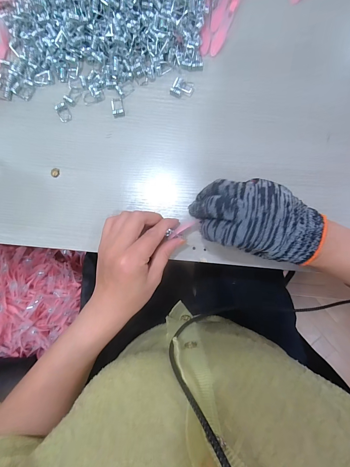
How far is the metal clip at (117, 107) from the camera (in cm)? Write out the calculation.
Opposite edges: (115, 98), (119, 118)
Real size: about 2.5 cm
Apparent size = sqrt((119 - 115)^2 + (118 - 98)^2) = 20 px
Focal length: about 240 px
Depth = focal length * real size / apparent size = 240 * 2.5 / 20 = 30.0 cm
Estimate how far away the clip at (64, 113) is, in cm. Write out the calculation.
Opposite edges: (59, 103), (68, 122)
Real size: about 2.7 cm
Apparent size = sqrt((68 - 59)^2 + (122 - 103)^2) = 21 px
Depth = focal length * real size / apparent size = 240 * 2.7 / 21 = 30.9 cm
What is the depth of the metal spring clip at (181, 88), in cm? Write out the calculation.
Opposite edges: (172, 84), (192, 94)
Real size: about 2.8 cm
Apparent size = sqrt((192 - 172)^2 + (94 - 84)^2) = 22 px
Depth = focal length * real size / apparent size = 240 * 2.8 / 22 = 30.5 cm
